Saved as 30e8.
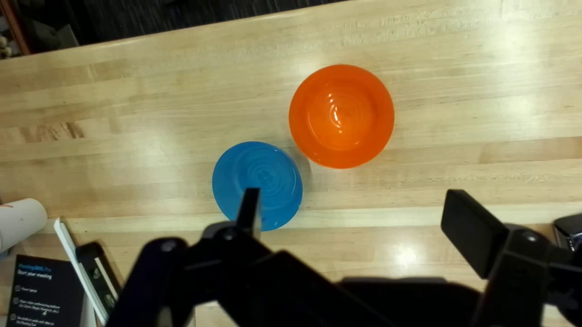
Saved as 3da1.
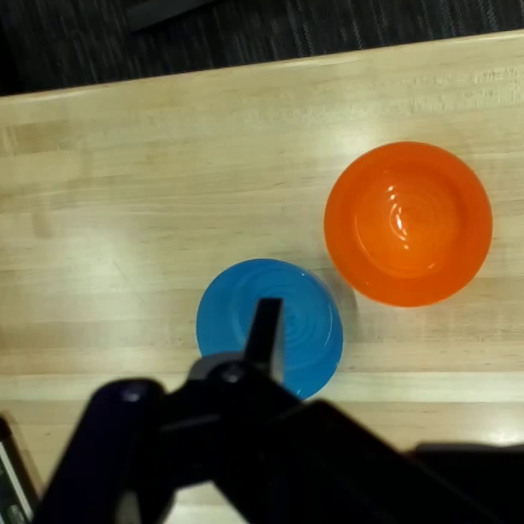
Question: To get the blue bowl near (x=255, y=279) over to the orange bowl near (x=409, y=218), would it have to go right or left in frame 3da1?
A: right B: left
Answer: A

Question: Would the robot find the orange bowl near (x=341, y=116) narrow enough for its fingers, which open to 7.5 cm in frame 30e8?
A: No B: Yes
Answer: A

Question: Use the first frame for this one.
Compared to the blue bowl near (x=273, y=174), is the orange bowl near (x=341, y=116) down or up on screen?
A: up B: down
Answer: A

